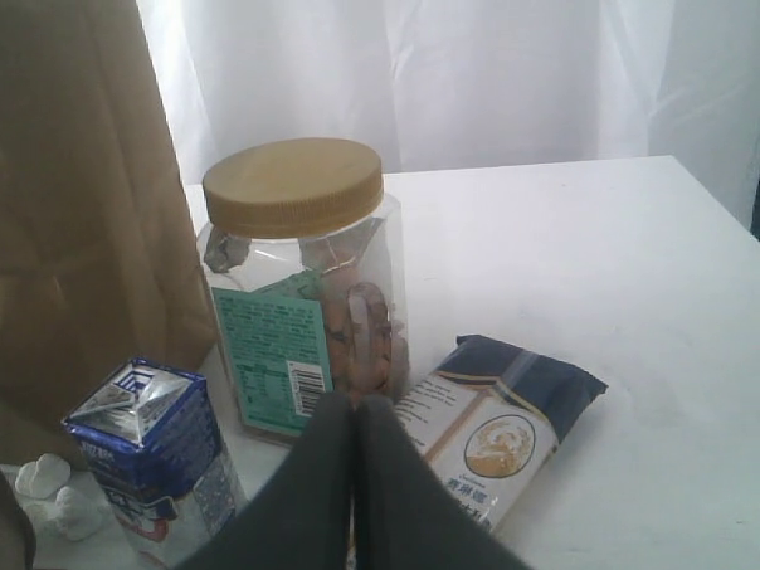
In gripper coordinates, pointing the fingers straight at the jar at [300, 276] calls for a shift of 2.6 centimetres to the left and 4.1 centimetres down.
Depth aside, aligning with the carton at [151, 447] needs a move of 8.2 centimetres to the left and 8.3 centimetres down.
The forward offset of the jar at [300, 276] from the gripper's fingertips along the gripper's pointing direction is 20.0 centimetres.
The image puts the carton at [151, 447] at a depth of 25.5 centimetres.
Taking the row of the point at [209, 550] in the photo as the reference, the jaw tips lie above it.
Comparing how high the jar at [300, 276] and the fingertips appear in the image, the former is higher.
